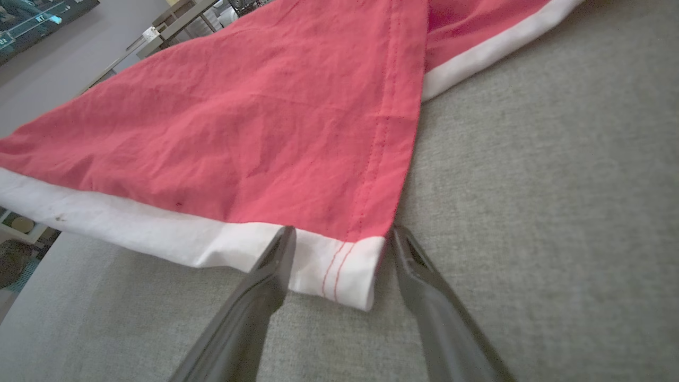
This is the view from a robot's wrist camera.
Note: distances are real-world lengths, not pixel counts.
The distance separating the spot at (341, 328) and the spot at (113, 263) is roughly seven inches.
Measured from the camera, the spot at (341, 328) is four inches away.
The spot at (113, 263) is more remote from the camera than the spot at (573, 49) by three inches.
